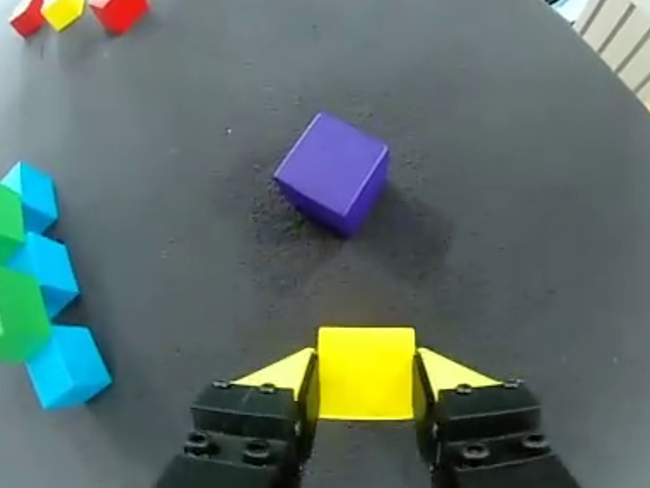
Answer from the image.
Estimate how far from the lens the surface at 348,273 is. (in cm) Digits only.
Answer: 14.4
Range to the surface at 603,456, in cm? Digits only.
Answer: 11.0
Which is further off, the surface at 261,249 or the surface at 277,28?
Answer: surface at 277,28
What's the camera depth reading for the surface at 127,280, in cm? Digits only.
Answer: 15.5
